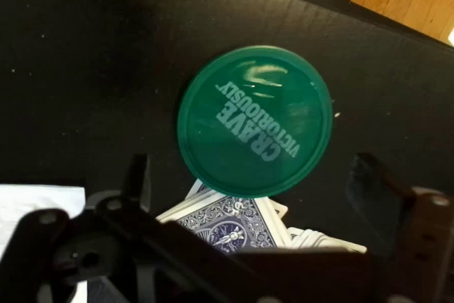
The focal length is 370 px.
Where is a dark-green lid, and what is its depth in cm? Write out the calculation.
Position in the image: (255, 121)
Opposite edges: (177, 122), (332, 122)
Apparent size = 332 − 177 = 155 px
Actual size ≈ 8.8 cm
Distance = focal length × actual size ÷ apparent size = 370 × 8.8 ÷ 155 = 21.0 cm
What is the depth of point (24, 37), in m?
0.187
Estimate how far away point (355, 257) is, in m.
0.094
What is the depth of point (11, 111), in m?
0.199
